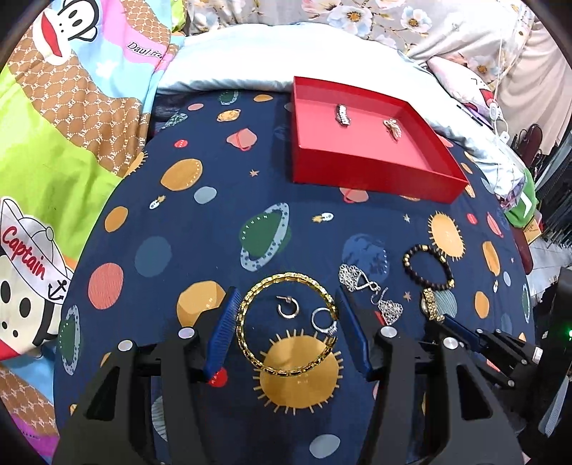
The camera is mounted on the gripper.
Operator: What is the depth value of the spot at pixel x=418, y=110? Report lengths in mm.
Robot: The camera is 377 mm from the spot at pixel x=418, y=110.
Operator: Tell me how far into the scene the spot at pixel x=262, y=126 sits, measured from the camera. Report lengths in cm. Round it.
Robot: The spot at pixel x=262, y=126 sits about 30 cm away.
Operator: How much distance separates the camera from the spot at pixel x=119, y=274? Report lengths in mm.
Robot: Around 164 mm.
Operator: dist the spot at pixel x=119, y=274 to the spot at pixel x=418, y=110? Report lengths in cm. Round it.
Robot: Somewhere around 60 cm.
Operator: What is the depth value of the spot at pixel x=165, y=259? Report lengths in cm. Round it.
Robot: The spot at pixel x=165, y=259 sits about 18 cm away.
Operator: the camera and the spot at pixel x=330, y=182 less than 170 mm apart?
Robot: no
